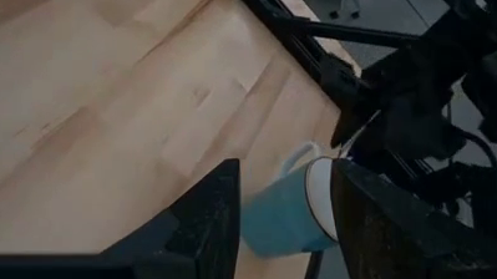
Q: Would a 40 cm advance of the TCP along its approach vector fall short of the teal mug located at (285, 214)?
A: no
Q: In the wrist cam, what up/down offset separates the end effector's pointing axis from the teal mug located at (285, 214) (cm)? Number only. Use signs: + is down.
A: 19.2
